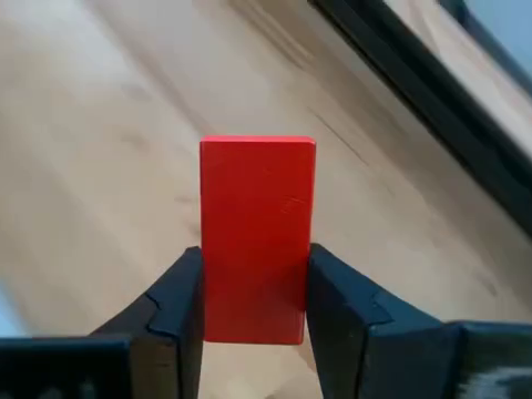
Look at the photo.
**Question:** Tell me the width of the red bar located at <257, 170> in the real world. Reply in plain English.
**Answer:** About 2.8 centimetres.

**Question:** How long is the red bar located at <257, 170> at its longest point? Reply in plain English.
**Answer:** My estimate is 5.6 centimetres.

